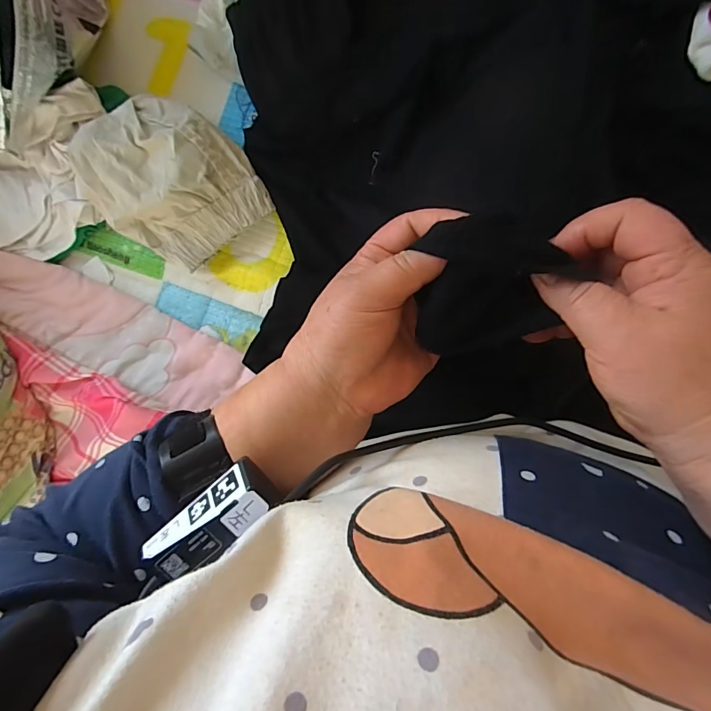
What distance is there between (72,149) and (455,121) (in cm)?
41.4

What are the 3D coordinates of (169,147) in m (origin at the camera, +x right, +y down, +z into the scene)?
(-0.206, -0.229, 0.477)

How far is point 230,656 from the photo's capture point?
146 millimetres

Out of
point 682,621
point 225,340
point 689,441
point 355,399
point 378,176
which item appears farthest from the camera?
point 225,340

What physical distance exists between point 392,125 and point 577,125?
180mm

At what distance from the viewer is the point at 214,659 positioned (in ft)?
0.480

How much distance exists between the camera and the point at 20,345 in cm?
54.1

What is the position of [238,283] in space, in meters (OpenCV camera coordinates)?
(-0.148, -0.091, 0.546)

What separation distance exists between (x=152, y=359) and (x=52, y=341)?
0.144 m

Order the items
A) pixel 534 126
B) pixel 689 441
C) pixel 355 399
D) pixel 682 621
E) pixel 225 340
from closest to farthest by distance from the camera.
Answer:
pixel 682 621 → pixel 689 441 → pixel 355 399 → pixel 534 126 → pixel 225 340

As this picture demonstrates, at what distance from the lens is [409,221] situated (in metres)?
0.252

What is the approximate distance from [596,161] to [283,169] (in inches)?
13.03

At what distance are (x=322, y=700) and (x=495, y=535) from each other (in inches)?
3.53

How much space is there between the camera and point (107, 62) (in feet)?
1.887

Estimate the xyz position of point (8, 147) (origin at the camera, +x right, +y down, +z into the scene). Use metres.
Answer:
(-0.410, -0.246, 0.511)

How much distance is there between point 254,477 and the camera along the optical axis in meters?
0.220

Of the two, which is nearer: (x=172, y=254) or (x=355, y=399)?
(x=355, y=399)

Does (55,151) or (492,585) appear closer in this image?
(492,585)

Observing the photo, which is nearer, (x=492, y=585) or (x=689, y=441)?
(x=492, y=585)

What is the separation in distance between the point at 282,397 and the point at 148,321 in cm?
39.0

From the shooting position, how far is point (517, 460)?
23.4cm

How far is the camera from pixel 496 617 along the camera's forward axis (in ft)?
0.513

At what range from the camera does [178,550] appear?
211mm
